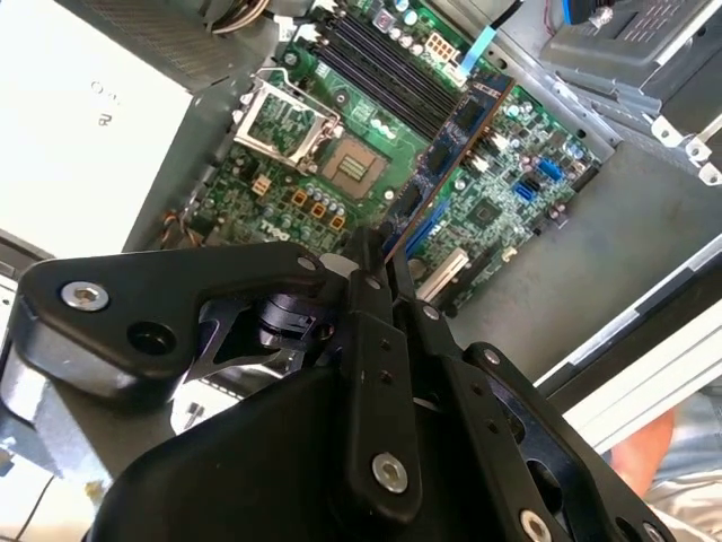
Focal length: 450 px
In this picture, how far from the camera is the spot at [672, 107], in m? approx. 0.318 m
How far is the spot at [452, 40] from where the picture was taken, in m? approx. 0.303 m
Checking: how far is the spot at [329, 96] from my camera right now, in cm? approx. 32.3 cm
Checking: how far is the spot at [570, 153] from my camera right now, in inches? approx. 13.2 in
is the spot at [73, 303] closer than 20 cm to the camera yes
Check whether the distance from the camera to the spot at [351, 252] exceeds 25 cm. no
